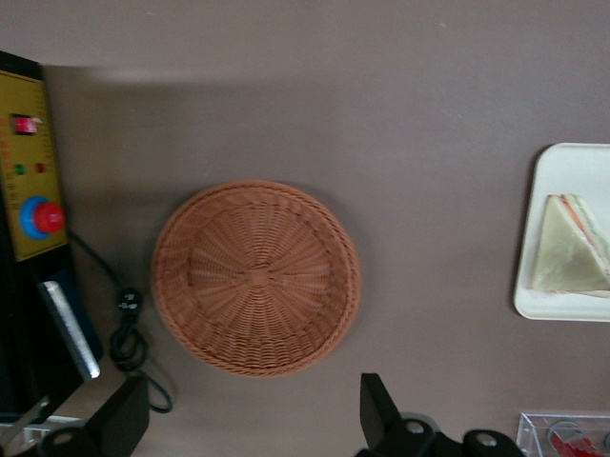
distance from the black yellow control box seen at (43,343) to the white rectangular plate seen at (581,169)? ~78.5 centimeters.
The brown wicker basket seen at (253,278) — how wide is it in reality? ~28.8 centimeters.
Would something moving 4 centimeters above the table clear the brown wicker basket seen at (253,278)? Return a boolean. False
